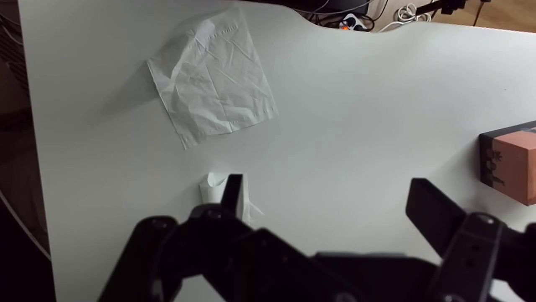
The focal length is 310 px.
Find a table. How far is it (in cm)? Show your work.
Pixel: (326, 180)
Opposite edges: (38, 151), (476, 151)
Size in the image = 476 - 38 = 438 px
Actual size: about 92.6 cm
Distance = focal length * actual size / size in the image = 310 * 92.6 / 438 = 65.5 cm
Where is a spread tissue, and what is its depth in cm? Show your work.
Pixel: (213, 79)
Opposite edges: (189, 22), (228, 133)
Size in the image = sqrt((228 - 189)^2 + (133 - 22)^2) = 118 px
Actual size: about 22.0 cm
Distance = focal length * actual size / size in the image = 310 * 22.0 / 118 = 57.8 cm
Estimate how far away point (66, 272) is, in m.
0.709
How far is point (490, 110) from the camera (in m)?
0.653
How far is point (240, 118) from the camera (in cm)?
62.4
